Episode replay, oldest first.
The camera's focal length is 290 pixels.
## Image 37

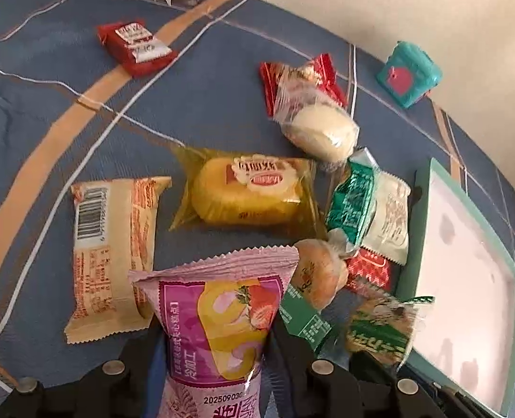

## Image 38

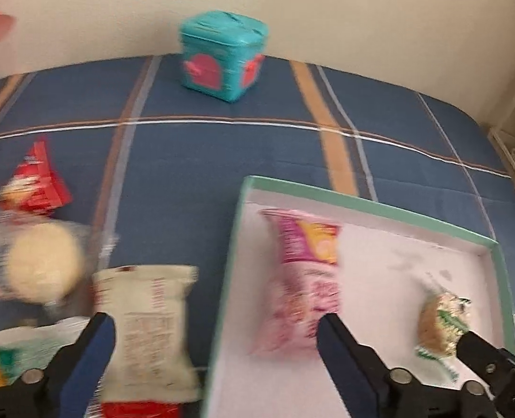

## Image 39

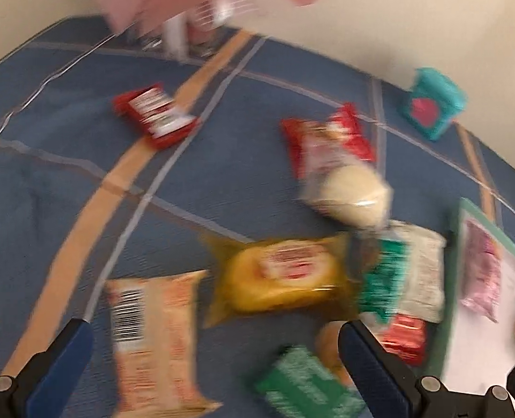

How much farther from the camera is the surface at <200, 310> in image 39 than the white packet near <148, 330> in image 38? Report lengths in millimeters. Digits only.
43
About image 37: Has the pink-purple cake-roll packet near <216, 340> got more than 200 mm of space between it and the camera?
no
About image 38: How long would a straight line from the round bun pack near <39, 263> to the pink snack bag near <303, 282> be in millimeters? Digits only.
160
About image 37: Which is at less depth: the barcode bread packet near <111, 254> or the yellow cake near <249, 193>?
barcode bread packet
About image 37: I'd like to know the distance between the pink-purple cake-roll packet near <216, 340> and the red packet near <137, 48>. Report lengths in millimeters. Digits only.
258
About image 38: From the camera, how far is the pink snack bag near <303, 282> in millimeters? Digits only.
165
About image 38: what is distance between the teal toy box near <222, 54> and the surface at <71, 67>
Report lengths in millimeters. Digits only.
244
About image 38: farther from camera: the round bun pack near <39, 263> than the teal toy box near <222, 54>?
no
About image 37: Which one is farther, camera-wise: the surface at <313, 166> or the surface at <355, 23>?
surface at <355, 23>
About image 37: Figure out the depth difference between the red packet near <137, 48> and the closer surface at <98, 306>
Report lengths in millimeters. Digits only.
100
